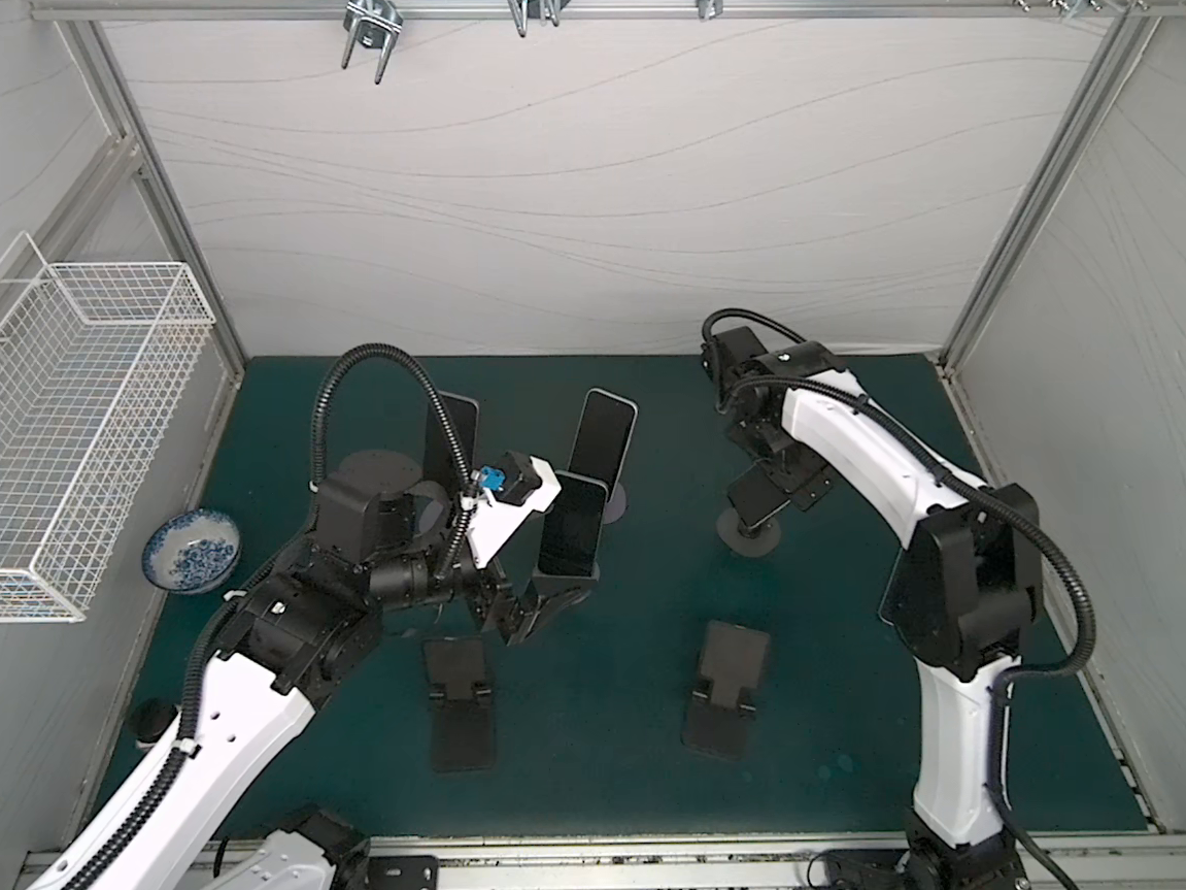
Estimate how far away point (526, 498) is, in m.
0.57
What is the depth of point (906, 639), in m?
0.59
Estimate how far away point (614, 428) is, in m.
0.97
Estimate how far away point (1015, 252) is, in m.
1.09
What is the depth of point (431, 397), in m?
0.55
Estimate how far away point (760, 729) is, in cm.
86.1
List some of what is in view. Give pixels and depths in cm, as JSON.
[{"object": "back right round stand", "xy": [757, 540], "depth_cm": 103.1}, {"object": "back left phone", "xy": [450, 436], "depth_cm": 55.1}, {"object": "back centre phone", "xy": [607, 424], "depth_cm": 97.2}, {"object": "blue white ceramic bowl", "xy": [206, 542], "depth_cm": 99.8}]
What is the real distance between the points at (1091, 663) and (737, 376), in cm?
66.4
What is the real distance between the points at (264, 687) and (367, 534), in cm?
11.2
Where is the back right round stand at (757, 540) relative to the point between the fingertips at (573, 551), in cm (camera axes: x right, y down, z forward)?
25.4, 4.5, 36.3
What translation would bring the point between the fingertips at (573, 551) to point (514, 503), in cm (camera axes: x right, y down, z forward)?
-4.5, -5.2, -9.8
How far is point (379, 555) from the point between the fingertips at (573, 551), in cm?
19.1
